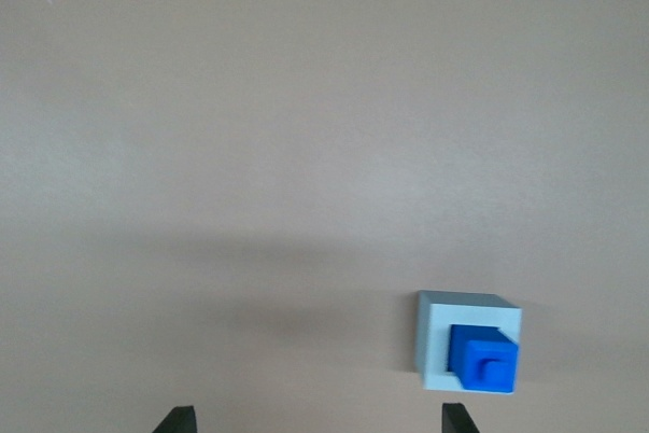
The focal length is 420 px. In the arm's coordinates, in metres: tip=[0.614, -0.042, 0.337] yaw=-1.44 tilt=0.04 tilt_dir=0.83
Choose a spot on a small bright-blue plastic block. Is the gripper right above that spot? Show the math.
Small bright-blue plastic block: at (484, 355)
Going straight down, the gripper lands at: (350, 276)
Offset right in the picture: about 0.120 m
Offset up in the picture: about -0.053 m
Picture right, in the arm's axes = (cos(yaw), sin(yaw)) = (cos(-1.44), sin(-1.44)) = (0.130, -0.991)
Picture up, in the arm's axes = (-sin(yaw), cos(yaw)) = (0.991, 0.130)
Move = offset right * picture right + offset up * picture up = 0.120 * (0.130, -0.991) + (-0.053) * (0.991, 0.130) = (-0.037, -0.126) m
Goal = tip + move = (0.614, -0.042) + (-0.037, -0.126) = (0.577, -0.168) m
Distance to move = sqrt((-0.037)^2 + (-0.126)^2) = 0.131 m
Lined up (within 0.02 m)? 0.131 >= 0.02, so no
